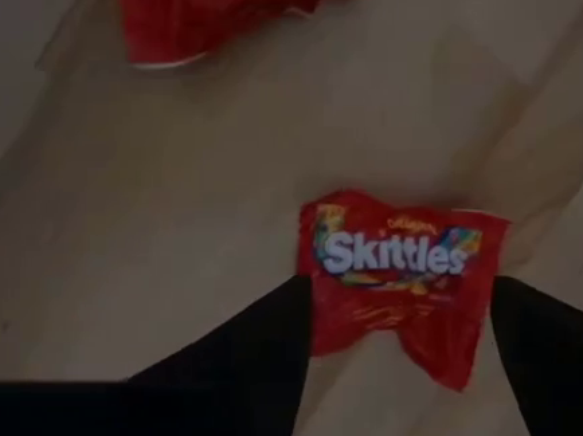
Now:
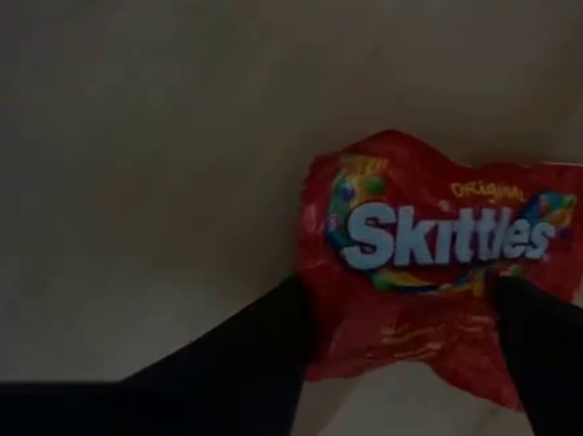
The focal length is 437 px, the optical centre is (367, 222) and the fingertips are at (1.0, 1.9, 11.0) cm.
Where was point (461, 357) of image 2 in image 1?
[417, 329]
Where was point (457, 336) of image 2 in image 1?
[412, 312]
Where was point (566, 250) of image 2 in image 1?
[478, 269]
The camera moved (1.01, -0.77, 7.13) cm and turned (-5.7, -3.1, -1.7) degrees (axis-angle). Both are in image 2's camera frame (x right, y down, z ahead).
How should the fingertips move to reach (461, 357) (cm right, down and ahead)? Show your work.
Match in image 1: (417, 329)
Lens distortion: small
Corrected for the turn = (417, 329) rotated by (5.7, 3.1, 1.7) degrees = (437, 286)
Shift in y = 286 - 357 = -71 px
Pixels from centre = 286 - 222 = 64 px
Depth = (focal length × move down - pixels from centre × move ahead) / shift = (437 × (-0.77) - 64 × 7.13) / (-71) = (-336.49 - 456.32) / (-71) = -792.81 / (-71) = 11.2 cm
Right of the camera = (x - centre x) × depth / focal length = (461 - 367) × 11.2 / 437 = 2.4 cm
Down from the camera = (y - centre y) × depth / focal length = (357 - 222) × 11.2 / 437 = 3.5 cm
From the fingertips = (right, down, depth) - fingertips = (2.4, 3.5, 11.2) - (1.0, 1.9, 11.0) = (1.4, 1.6, 0.2) cm
Between the fingers? maybe
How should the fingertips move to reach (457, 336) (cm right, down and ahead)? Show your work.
Match in image 1: (412, 312)
Lens distortion: small
Corrected for the turn = (412, 312) rotated by (5.7, 3.1, 1.7) degrees = (433, 270)
Shift in y = 270 - 336 = -66 px
Pixels from centre = 270 - 222 = 48 px
Depth = (focal length × move down - pixels from centre × move ahead) / shift = (437 × (-0.77) - 48 × 7.13) / (-66) = (-336.49 - 342.24) / (-66) = -678.73 / (-66) = 10.3 cm
Right of the camera = (x - centre x) × depth / focal length = (457 - 367) × 10.3 / 437 = 2.1 cm
Down from the camera = (y - centre y) × depth / focal length = (336 - 222) × 10.3 / 437 = 2.7 cm
From the fingertips = (right, down, depth) - fingertips = (2.1, 2.7, 10.3) - (1.0, 1.9, 11.0) = (1.1, 0.8, -0.7) cm
Between the fingers? yes
